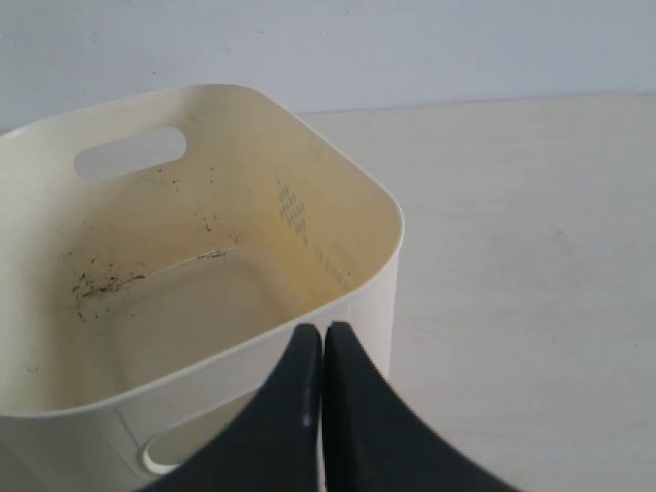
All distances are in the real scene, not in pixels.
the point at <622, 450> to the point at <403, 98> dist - 473 millimeters
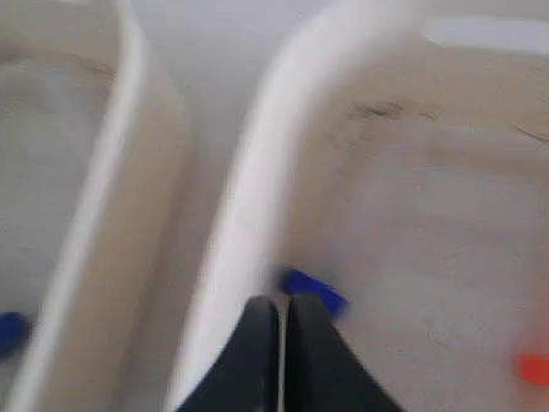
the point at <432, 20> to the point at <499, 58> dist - 43 millimeters
